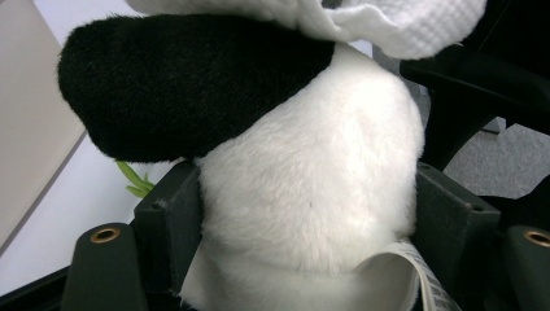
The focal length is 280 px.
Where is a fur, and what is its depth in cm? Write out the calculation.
Position in the image: (308, 180)
Opposite edges: (201, 168), (414, 194)
Size in pixels = √((414 − 201)² + (194 − 168)²) = 215 px
Actual size ≈ 6.6 cm
Distance from the camera = focal length × actual size ÷ size in pixels = 280 × 6.6 ÷ 215 = 8.6 cm
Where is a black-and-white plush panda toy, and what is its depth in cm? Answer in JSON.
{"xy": [247, 95], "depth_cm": 7.8}
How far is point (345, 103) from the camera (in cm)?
8.2
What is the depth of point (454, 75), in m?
0.36
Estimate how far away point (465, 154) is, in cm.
121.3
